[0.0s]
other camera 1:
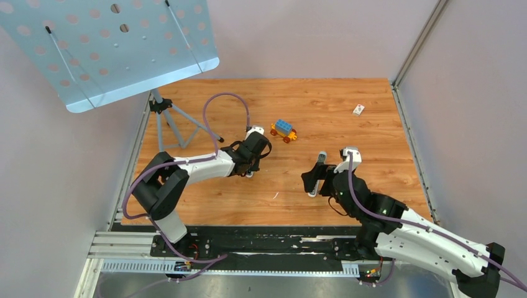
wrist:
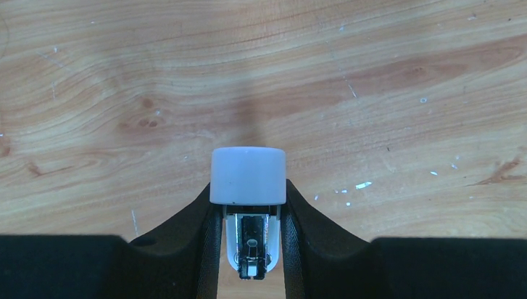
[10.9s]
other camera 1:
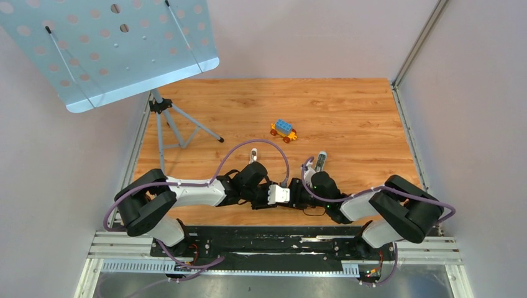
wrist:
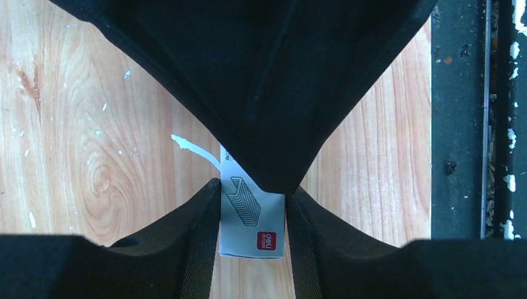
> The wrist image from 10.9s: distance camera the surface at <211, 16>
It's about 6.8 cm away.
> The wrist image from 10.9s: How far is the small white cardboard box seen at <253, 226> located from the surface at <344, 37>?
Straight line: 8.8 cm.
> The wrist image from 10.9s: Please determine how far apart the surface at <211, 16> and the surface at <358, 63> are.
Just about 3.5 cm.
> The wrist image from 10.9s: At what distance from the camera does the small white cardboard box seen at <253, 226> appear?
13.4 cm, roughly.
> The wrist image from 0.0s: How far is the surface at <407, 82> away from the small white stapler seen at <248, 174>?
Close to 10.6 cm.
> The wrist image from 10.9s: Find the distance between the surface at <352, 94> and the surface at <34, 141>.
Roughly 17.2 cm.
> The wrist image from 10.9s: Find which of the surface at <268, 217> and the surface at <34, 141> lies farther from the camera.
The surface at <34, 141> is further away.
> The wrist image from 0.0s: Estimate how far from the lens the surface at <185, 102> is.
Somewhere near 16.6 cm.
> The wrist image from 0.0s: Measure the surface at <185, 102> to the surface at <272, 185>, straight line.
Roughly 8.2 cm.
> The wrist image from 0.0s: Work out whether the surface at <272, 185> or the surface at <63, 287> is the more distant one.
My answer is the surface at <272, 185>.
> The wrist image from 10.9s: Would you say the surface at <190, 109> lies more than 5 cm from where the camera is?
Yes
